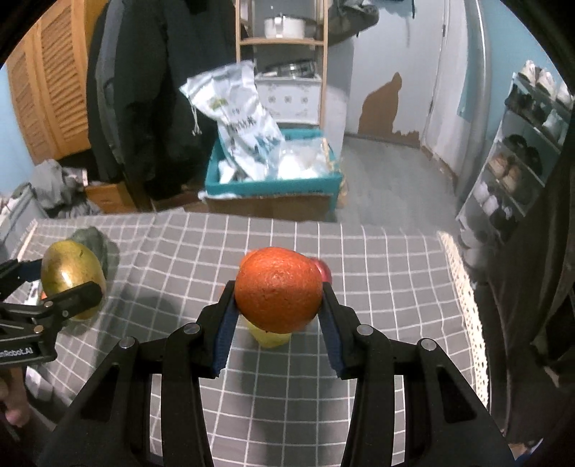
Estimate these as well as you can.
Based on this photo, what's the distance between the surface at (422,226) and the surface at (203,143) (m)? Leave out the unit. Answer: 1.007
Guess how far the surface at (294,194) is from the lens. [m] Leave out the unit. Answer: 0.555
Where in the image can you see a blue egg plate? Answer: Can't see any blue egg plate.
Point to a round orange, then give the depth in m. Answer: (279,289), 0.092 m
